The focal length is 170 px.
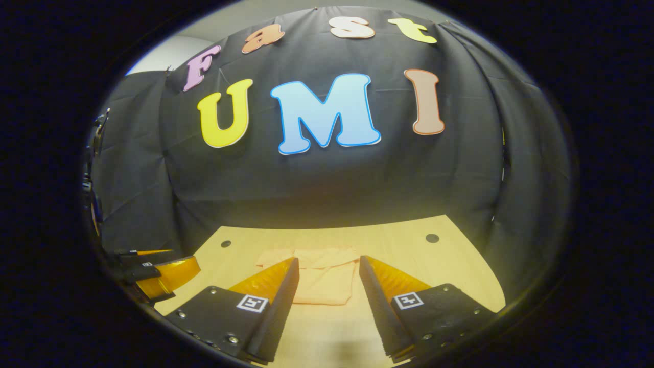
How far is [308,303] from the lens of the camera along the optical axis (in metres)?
0.330

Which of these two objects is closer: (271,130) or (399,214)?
(271,130)

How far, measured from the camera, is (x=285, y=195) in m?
0.675

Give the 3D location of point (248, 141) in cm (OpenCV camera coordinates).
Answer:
(-32.1, -21.6, 58.5)

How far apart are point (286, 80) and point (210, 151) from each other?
50.2cm

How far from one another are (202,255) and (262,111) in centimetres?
74.2

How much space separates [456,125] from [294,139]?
0.664 metres

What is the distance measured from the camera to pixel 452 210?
62.3 centimetres

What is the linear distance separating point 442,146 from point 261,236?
2.942 ft

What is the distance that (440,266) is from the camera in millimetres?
379

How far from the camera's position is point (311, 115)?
53.2 centimetres

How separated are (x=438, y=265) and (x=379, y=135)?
552 millimetres

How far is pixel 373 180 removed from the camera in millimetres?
620

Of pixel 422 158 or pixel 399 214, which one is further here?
pixel 399 214

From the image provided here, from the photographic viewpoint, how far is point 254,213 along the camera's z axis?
731 millimetres

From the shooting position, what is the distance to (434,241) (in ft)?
1.659

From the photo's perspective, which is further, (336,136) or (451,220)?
(451,220)

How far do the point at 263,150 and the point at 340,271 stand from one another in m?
0.571

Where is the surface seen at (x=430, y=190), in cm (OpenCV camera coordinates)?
(44.8, 1.3, 61.5)

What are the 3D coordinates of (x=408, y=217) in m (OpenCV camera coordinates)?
(0.374, 0.154, 0.682)

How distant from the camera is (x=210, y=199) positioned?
717 mm
